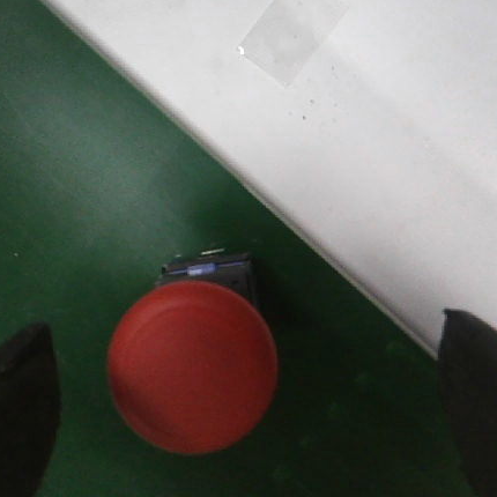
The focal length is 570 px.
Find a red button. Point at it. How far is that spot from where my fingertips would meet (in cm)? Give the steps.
Where the fingertips would meet: pixel (258, 362), depth ≈ 11.7 cm
Red button: pixel (192, 351), depth ≈ 12.1 cm
Forward = object depth − fingertip depth = 12.1 − 11.7 = 0.4 cm
Right of the fingertips ≈ -1.4 cm
Down from the fingertips ≈ -0.1 cm
Total distance = √(forward² + right² + down²) = √(0.4² + (-1.4)² + (-0.1)²) = 1.5 cm
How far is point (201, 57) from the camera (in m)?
0.257
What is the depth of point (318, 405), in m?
0.196
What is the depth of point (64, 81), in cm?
19.9
